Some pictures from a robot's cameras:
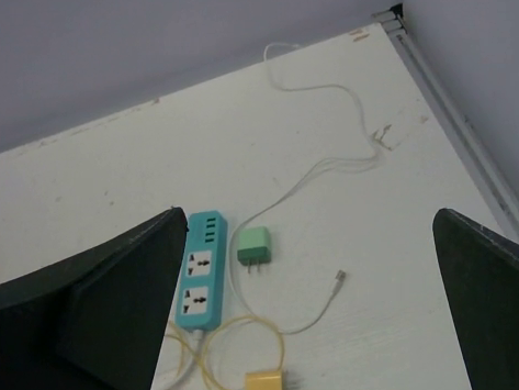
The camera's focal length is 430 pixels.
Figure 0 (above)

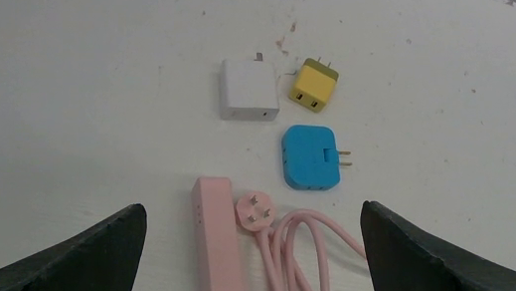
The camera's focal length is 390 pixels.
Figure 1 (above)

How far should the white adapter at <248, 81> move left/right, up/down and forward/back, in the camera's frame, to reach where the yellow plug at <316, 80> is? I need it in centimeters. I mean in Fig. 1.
right: 7.1; up: 0.5; forward: 2.5
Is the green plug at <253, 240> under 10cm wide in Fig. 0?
yes
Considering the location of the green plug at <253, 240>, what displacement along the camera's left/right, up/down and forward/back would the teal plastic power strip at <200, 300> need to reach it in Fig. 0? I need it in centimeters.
right: 6.2; up: 6.9; forward: 4.1
